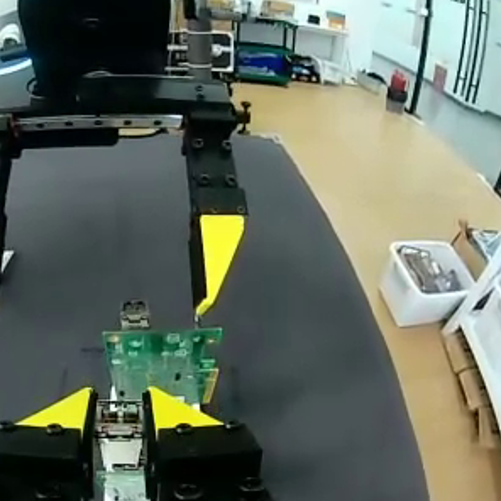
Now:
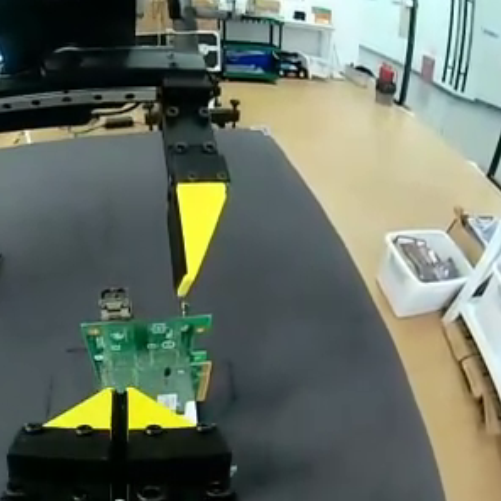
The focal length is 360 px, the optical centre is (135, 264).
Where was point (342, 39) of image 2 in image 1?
[355, 45]
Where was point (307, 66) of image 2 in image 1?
[319, 71]
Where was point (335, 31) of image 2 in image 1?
[349, 36]
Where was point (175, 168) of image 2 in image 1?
[199, 200]
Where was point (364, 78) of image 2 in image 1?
[376, 85]
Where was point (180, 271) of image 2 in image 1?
[199, 294]
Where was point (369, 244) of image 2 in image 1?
[373, 253]
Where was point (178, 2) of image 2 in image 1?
[193, 2]
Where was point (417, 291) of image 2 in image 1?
[418, 302]
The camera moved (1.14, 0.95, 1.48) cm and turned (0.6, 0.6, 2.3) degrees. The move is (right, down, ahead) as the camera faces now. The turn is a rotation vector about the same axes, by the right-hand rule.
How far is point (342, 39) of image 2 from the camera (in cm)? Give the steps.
Same point in image 1: (355, 45)
Lens distortion: too large to triangulate
Estimated depth ≈ 335.0 cm
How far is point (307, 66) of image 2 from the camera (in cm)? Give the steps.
Same point in image 1: (319, 71)
Lens distortion: too large to triangulate
Estimated depth ≈ 340.5 cm
